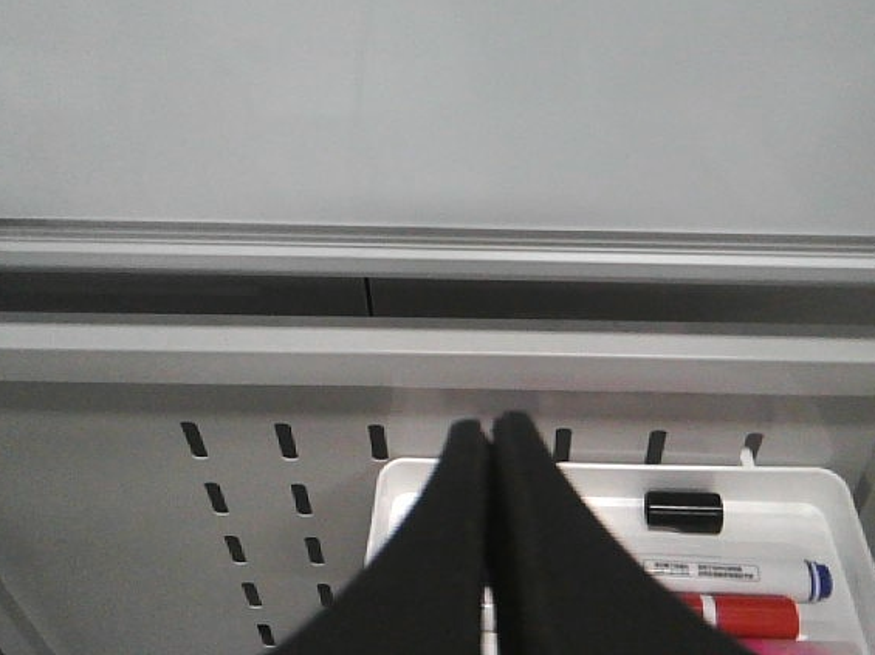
**what's the forward distance to the white tray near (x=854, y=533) from the fingertips along the gripper's axis**
15.4 cm

**Should the hand be moved left or right to match up with the loose black cap?**
right

**what sideways move puts the gripper in line with the red marker?**
9.9 cm right

**I need the approach-axis distance from the fingertips to the red marker.**
12.5 cm

**For the white tray, what's the left/right correction for the gripper?**
14.8 cm right

**Vertically, in the tool's frame, how far is it from the tool tip's line to the loose black cap?**
13.9 cm down

**Can you tell how far the loose black cap is from the camera?**
32.3 cm

